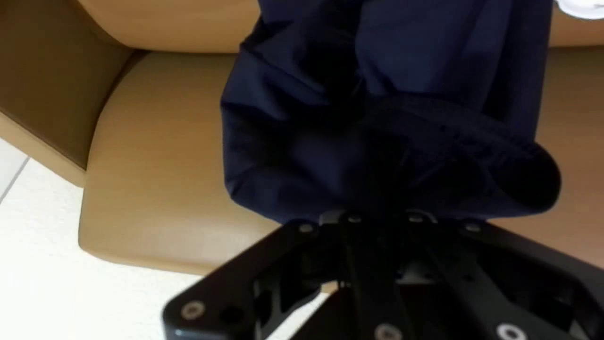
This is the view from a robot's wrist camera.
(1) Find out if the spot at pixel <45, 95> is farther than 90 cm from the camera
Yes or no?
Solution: No.
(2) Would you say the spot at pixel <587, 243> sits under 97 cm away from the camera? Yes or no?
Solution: Yes.
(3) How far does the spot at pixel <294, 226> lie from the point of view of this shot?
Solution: 12.1 cm.
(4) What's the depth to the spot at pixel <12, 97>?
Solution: 60.8 cm.
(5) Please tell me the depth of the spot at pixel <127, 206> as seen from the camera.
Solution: 73.2 cm.
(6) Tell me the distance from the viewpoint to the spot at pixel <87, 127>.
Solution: 77.3 cm.
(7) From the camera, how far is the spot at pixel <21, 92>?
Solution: 62.3 cm.
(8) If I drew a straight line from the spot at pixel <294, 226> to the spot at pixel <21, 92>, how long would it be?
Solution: 72.9 cm.
